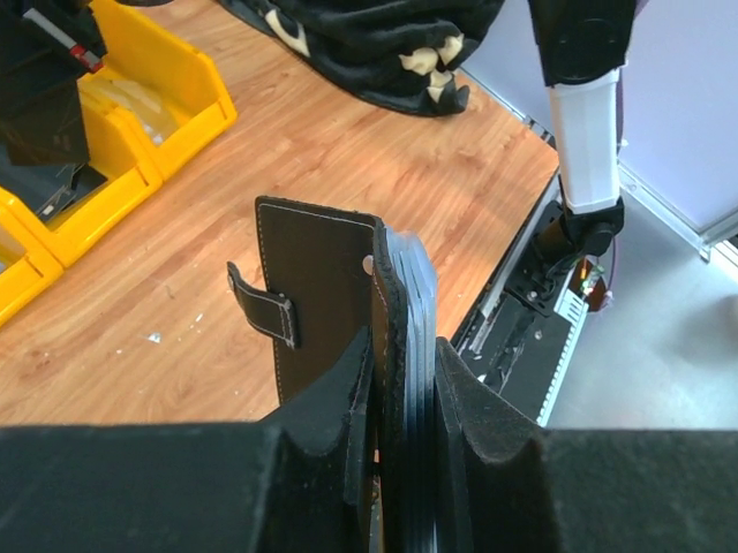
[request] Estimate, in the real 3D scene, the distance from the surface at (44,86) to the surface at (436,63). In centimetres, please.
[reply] 48.9
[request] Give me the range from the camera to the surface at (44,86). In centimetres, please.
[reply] 36.9
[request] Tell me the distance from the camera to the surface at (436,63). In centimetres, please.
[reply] 69.7
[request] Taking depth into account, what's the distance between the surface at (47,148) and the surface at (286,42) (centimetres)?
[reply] 36.4
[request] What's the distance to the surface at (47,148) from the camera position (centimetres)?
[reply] 40.8
